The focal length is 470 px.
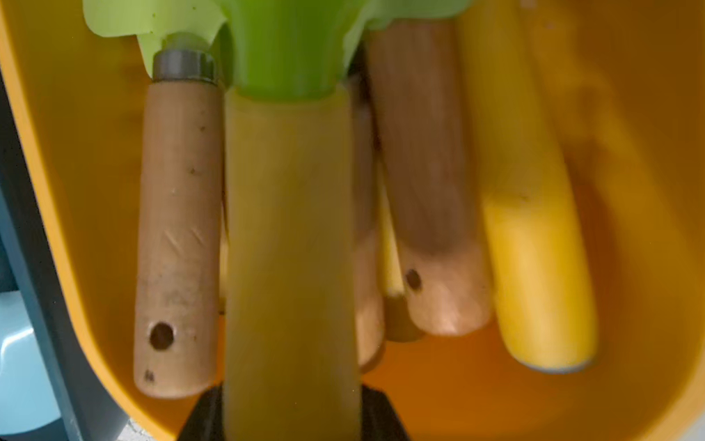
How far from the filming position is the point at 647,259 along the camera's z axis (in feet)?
0.406

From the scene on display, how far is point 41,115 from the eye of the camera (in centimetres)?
11.9

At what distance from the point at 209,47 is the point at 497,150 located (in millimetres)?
81

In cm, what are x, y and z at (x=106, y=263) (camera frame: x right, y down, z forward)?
(-7.7, 1.2, 14.1)

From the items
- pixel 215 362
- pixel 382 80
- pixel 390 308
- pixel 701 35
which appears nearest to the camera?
pixel 701 35

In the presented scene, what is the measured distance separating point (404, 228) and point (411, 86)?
33 mm

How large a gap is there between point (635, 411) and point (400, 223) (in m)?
0.065

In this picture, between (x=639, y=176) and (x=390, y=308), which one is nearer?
(x=639, y=176)

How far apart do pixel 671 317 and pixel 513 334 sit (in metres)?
0.034

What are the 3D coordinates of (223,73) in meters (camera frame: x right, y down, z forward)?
(-0.037, -0.039, 0.126)

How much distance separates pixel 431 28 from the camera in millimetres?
105

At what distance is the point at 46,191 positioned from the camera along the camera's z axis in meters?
0.122

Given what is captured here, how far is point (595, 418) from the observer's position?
0.127 m

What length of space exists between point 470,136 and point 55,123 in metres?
0.114

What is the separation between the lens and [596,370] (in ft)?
0.437

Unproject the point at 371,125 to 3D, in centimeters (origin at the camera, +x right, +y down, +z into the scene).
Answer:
(0.4, -2.3, 11.8)

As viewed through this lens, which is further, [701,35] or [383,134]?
[383,134]

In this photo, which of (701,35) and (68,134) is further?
(68,134)

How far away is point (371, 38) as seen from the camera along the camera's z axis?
10.8 cm

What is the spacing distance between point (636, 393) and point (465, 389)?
0.141 ft

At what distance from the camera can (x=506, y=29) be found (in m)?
0.110

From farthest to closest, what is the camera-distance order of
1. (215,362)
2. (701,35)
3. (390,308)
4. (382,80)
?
1. (390,308)
2. (215,362)
3. (382,80)
4. (701,35)

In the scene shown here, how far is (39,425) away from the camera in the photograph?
19.7 centimetres
